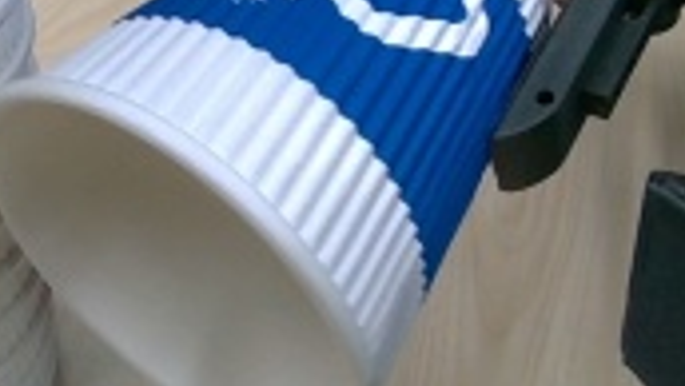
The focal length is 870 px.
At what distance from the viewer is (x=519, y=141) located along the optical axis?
153 millimetres

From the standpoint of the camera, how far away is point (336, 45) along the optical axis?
125 mm

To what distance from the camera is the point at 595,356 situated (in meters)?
0.270

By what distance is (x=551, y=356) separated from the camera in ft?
0.875

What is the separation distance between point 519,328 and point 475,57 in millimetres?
146

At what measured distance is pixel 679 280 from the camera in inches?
3.37

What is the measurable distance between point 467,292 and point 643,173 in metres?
0.101

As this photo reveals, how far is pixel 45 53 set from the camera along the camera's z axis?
0.326m

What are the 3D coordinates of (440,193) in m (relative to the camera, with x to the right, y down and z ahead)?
(0.014, 0.000, 0.134)

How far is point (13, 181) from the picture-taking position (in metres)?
0.128

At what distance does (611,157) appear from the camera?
0.341m

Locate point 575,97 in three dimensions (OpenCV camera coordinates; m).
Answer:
(0.040, -0.017, 0.157)

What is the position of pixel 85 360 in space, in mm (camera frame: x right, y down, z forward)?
(-71, 46, 232)

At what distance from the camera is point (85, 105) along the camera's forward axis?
109mm
